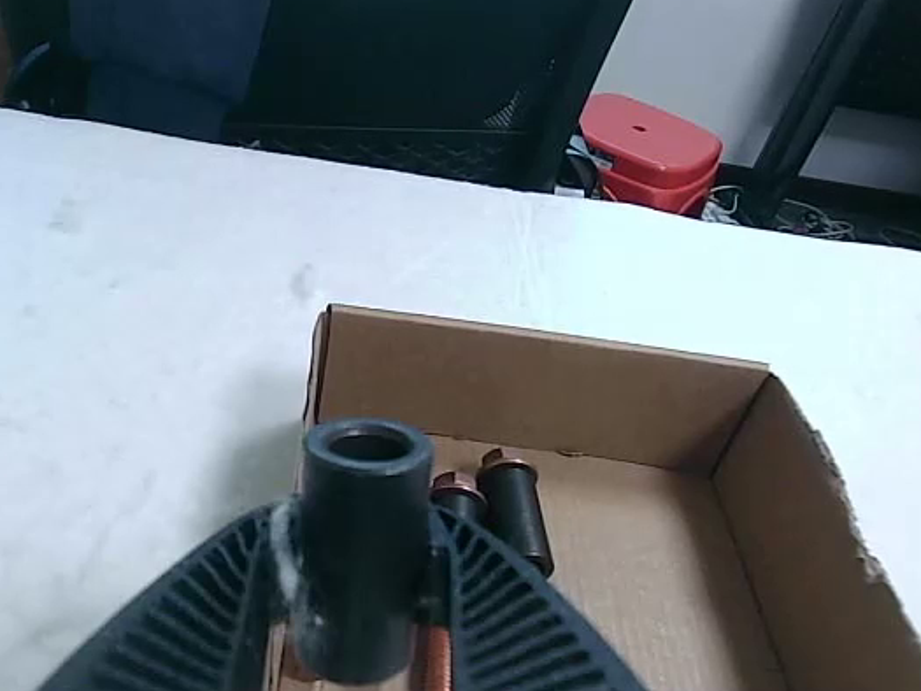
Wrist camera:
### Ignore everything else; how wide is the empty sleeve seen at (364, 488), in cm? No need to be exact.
2 cm

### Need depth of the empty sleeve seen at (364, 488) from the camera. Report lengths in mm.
113 mm

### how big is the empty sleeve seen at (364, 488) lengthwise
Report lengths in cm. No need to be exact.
4 cm

